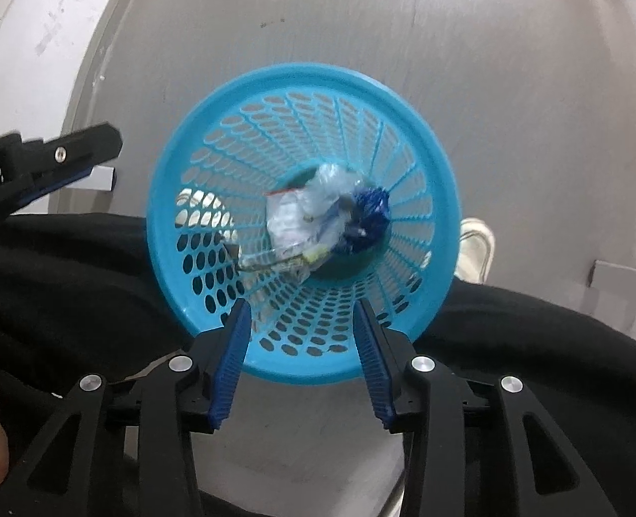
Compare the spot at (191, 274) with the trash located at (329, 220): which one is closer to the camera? The spot at (191, 274)
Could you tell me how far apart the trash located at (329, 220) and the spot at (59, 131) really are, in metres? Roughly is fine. 0.64 m
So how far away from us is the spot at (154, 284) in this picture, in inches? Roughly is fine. 10 in
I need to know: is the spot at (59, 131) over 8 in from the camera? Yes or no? Yes
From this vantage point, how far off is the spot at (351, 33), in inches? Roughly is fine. 16 in
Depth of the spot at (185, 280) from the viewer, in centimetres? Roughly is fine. 27 cm
